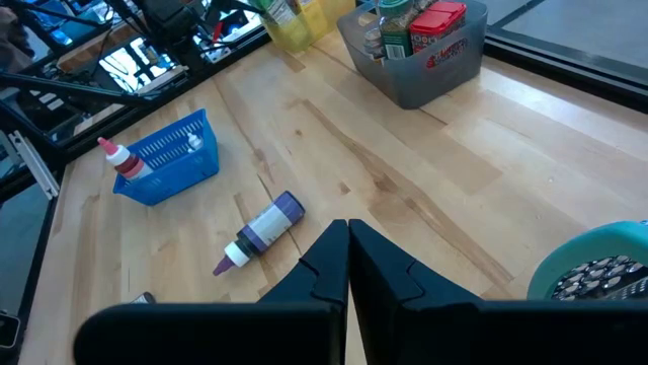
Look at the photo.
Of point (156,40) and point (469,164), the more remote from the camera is point (156,40).
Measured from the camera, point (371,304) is 75 millimeters away.
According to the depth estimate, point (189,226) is 445 millimeters from the camera.
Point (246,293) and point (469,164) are 275 millimeters apart.
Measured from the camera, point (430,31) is 395 millimeters away.
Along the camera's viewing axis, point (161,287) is 393 millimeters out.
